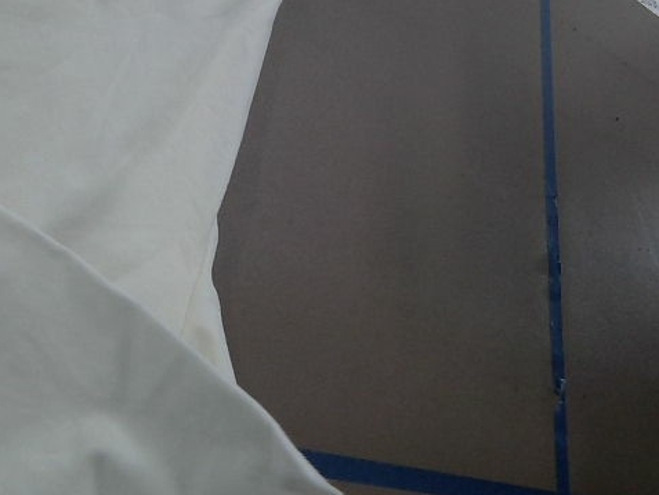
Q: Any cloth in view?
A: yes
